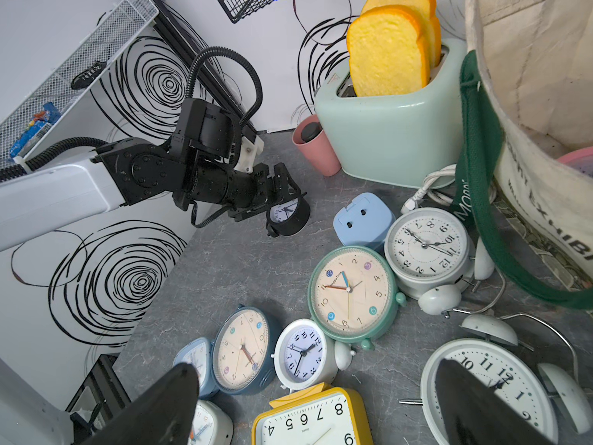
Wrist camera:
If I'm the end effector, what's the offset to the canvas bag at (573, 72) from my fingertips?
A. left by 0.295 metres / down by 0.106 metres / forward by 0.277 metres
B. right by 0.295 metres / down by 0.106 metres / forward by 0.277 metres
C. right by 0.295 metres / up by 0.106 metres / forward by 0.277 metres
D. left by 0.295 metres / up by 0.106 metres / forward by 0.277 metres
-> C.
